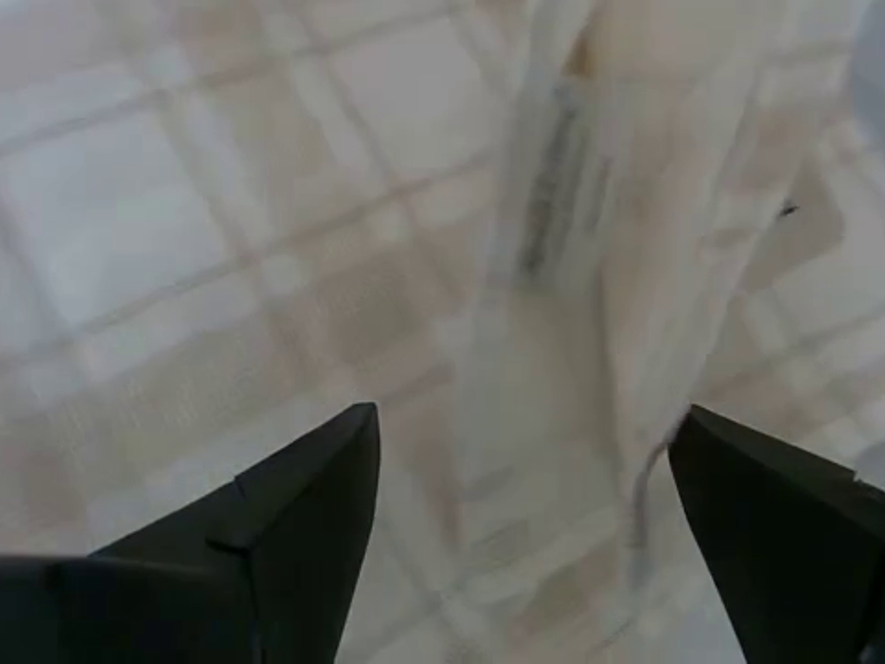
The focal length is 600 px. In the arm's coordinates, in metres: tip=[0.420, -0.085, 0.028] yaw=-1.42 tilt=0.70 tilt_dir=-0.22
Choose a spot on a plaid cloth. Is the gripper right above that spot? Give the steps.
Plaid cloth: pixel (188, 172)
Spot straight below the gripper: (490, 455)
Error right in the picture ≈ -0.068 m
Error up in the picture ≈ 0.058 m
Picture right, in the arm's axes = (cos(yaw), sin(yaw)) = (cos(-1.42), sin(-1.42)) = (0.150, -0.989)
Picture up, in the arm's axes = (-sin(yaw), cos(yaw)) = (0.989, 0.150)
Move = error right × picture right + error up × picture up = -0.068 × (0.150, -0.989) + 0.058 × (0.989, 0.150) = (0.047, 0.076) m
Goal = tip + move = (0.420, -0.085) + (0.047, 0.076) = (0.467, -0.009) m
Distance to move = √(0.047² + 0.076²) = 0.089 m
Lined up (within 0.02 m)? 0.089 ≥ 0.02, so no
